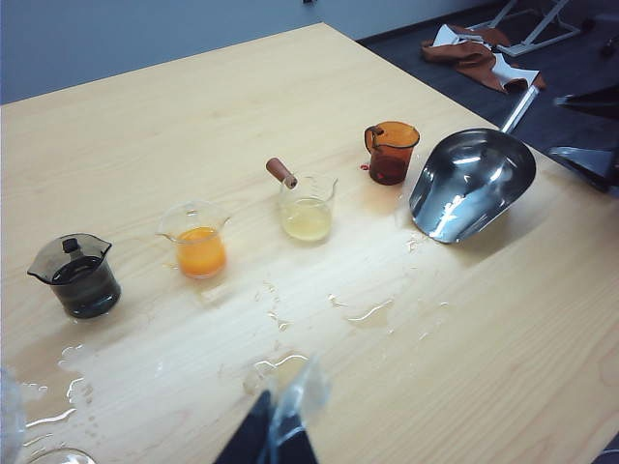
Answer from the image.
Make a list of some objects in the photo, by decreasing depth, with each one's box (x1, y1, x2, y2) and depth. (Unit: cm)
1. metal scoop: [409, 85, 539, 244]; 54.3 cm
2. amber glass pitcher: [365, 122, 420, 185]; 52.6 cm
3. clear glass container: [279, 173, 338, 242]; 49.7 cm
4. glass cup with orange liquid: [158, 200, 229, 278]; 44.2 cm
5. black glass pitcher: [27, 233, 121, 318]; 39.1 cm

